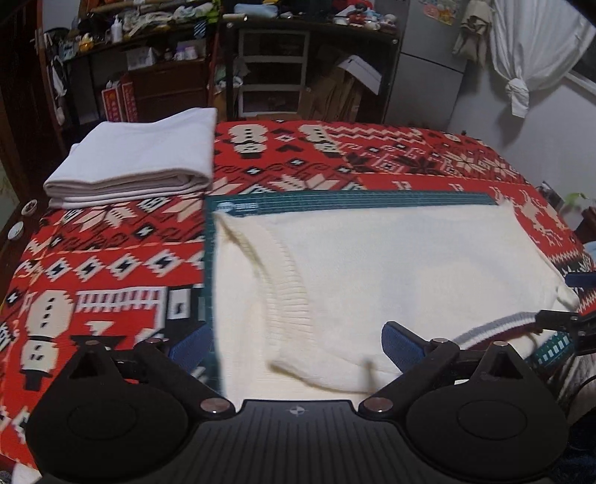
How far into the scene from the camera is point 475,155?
1.688 feet

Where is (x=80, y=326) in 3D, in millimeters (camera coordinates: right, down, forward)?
(-191, 59, 183)

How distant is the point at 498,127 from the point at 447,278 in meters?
1.604

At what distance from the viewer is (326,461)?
1.67 inches

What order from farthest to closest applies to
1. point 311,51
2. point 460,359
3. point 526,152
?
1. point 311,51
2. point 526,152
3. point 460,359

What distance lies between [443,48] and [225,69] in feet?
4.262

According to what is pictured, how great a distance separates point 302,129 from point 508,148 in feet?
4.689

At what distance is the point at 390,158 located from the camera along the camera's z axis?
43.2cm

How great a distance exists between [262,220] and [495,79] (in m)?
1.771

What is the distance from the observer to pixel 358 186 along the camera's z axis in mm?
360

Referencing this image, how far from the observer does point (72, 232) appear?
25.2cm

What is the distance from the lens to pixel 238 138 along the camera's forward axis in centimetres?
43.0

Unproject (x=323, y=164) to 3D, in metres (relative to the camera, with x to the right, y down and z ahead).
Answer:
(0.037, -0.139, 0.389)

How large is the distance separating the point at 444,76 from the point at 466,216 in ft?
5.271

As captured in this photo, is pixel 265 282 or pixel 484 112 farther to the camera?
pixel 484 112

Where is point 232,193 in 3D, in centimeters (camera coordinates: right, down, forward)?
(-7.9, -7.9, 32.2)

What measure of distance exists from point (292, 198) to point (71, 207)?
302 mm

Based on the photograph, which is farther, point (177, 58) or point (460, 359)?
point (177, 58)

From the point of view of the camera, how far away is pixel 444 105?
143.9 cm

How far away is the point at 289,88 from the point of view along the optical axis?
161.0cm

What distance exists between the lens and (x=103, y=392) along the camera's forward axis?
5.3 centimetres

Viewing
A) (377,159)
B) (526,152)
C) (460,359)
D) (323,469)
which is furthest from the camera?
(526,152)

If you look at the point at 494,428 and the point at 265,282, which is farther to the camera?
the point at 265,282
